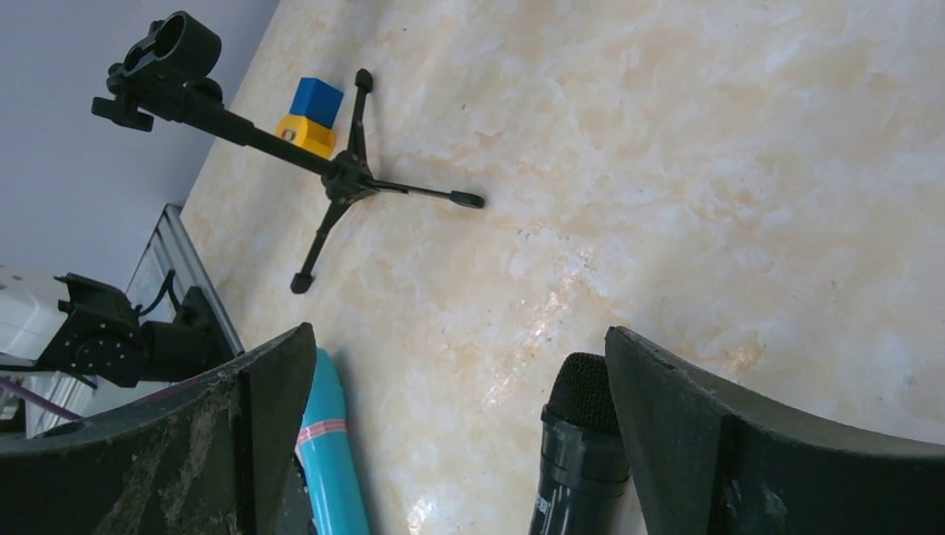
Prompt: how far is the light blue microphone off the gripper centerline, left or right? Use cm. Number only. Use signs: + is right.
Response: -10.2

Prompt: how far is the small tripod stand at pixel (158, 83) off the gripper centerline, left or right? Use cm. Number only. Positive means right.
Response: -16.6

Prompt: Please estimate how far the light blue microphone lies ahead of the gripper tips along its pointing axis. Use cm. Number only.
Response: 4.3

Prompt: From the tips of the fingers, how far forward along the approach axis is the small tripod stand? Use cm. Number only.
Response: 16.5

